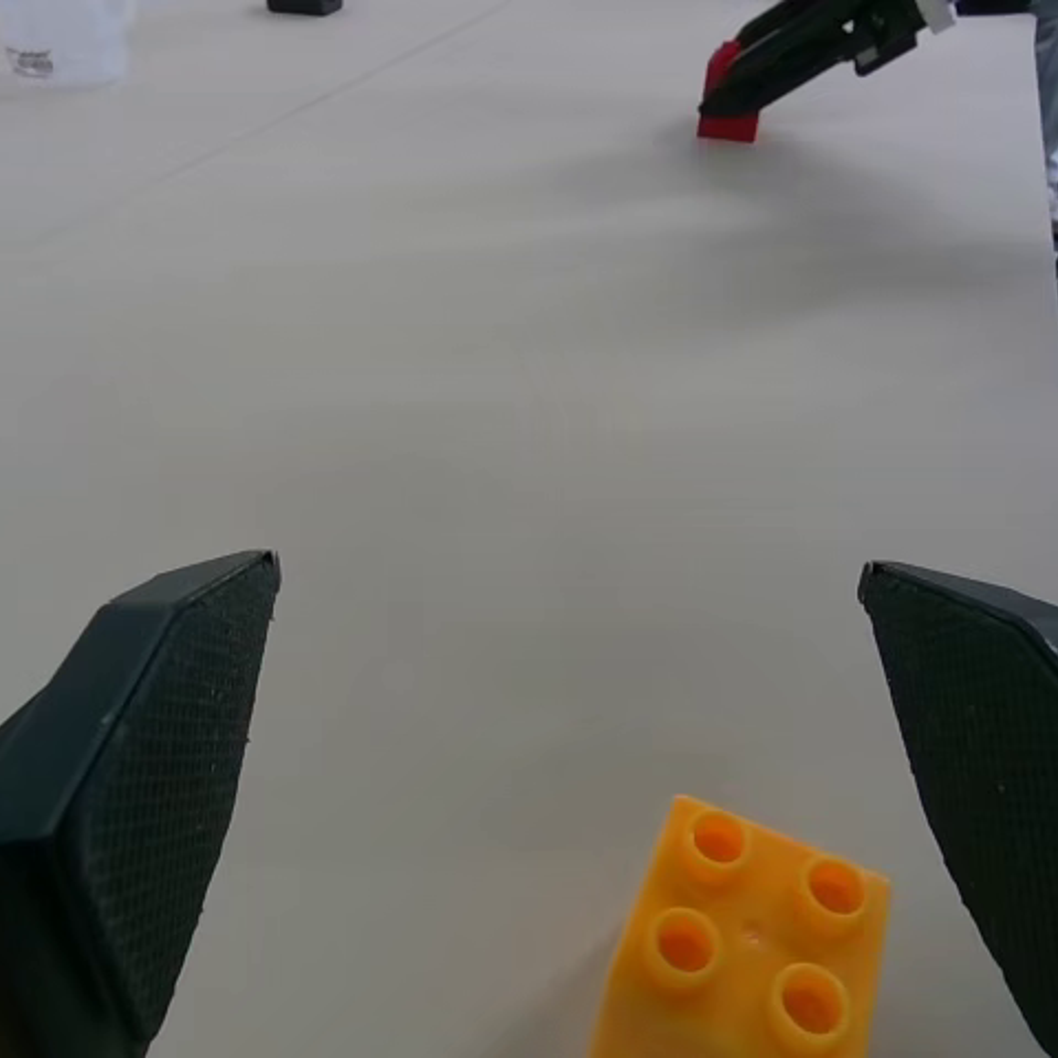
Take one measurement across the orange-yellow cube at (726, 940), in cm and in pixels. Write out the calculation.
Real size ≈ 3.7 cm
Opposite edges: (626, 925), (881, 964)
Apparent size = √((881 − 626)² + (964 − 925)²) = 258 px
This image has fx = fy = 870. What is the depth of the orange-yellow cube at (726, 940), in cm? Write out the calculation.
Depth = focal length × real size / apparent size = 870 × 3.7 / 258 = 12.5 cm
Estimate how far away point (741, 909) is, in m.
0.129
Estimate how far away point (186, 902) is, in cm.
7.3
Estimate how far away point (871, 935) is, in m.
0.126
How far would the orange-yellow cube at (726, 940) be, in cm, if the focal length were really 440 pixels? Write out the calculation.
Depth = focal length × real size / apparent size = 440 × 3.7 / 258 = 6.3 cm
